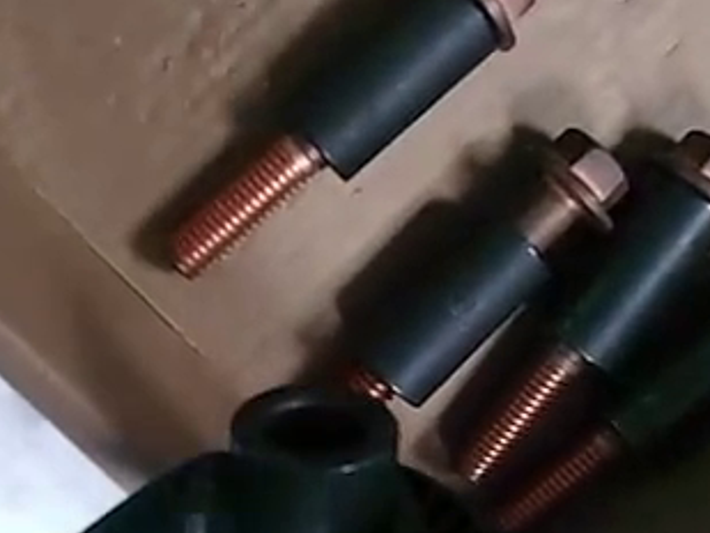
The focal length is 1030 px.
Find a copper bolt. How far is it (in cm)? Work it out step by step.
Position in the image: (288, 164)
Endpoints: (174, 266), (309, 145)
Size in pixels = √((309 − 174)² + (266 − 145)²) = 181 px
True size ≈ 3.1 cm
Distance = focal length × true size / size in pixels = 1030 × 3.1 / 181 = 17.6 cm
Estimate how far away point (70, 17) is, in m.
0.172
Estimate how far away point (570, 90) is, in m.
0.186
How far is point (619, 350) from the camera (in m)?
0.183
